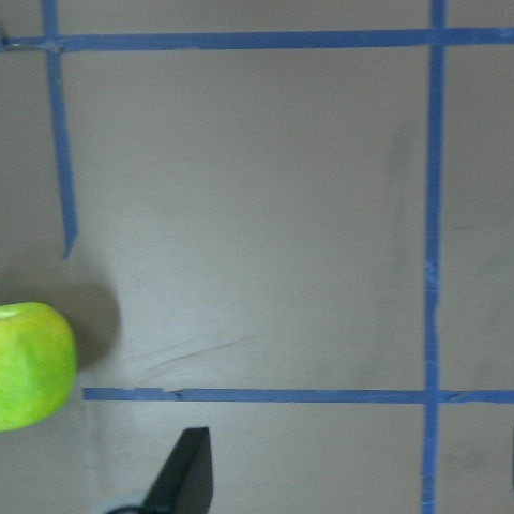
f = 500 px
Operator: how far forward must the claw go to be level with the green apple
Give it in centimetres.
Robot: around 14.1 centimetres
Operator: Is the green apple left or right of the robot hand?
Robot: left
